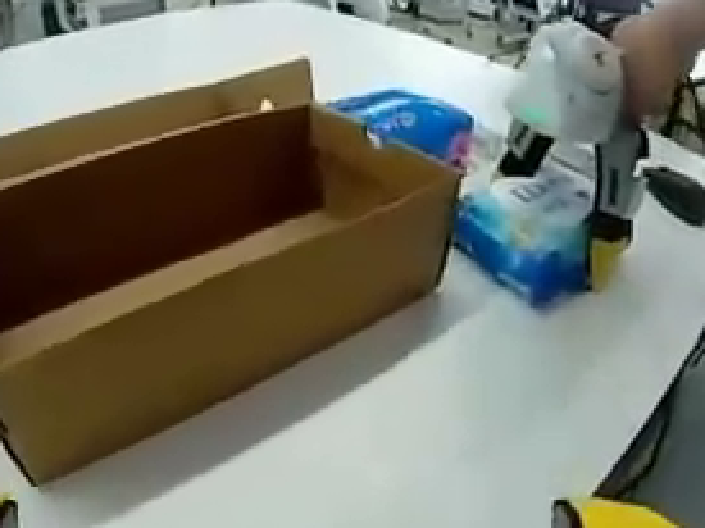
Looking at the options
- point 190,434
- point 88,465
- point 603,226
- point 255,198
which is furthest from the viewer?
point 255,198

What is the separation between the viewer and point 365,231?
288 millimetres

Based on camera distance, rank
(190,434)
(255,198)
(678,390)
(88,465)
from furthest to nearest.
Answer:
(255,198) → (678,390) → (190,434) → (88,465)

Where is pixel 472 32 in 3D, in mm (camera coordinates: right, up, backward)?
(1061, 1932, -4202)

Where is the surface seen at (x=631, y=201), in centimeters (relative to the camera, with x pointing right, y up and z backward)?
(20.3, 4.5, -35.3)

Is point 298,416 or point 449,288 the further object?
point 449,288

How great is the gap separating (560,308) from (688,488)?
0.542 feet

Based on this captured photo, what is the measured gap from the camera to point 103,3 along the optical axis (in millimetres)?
2123

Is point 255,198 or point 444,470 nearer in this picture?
point 444,470

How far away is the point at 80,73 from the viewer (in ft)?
2.394

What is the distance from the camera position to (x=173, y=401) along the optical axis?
25.7 cm

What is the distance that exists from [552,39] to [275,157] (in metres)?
0.222

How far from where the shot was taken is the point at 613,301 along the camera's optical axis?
0.396 meters

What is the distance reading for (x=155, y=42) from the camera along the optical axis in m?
0.879

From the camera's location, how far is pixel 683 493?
256mm

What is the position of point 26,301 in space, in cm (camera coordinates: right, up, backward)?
(-21.4, -2.5, -31.1)

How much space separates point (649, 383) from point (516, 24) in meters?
4.422

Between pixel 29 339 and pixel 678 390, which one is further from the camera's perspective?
pixel 678 390

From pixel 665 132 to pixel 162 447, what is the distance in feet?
6.273

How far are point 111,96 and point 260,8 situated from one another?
643 millimetres

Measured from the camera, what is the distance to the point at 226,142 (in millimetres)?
375

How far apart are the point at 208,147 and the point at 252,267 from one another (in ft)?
0.520

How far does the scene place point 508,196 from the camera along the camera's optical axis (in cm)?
39.1
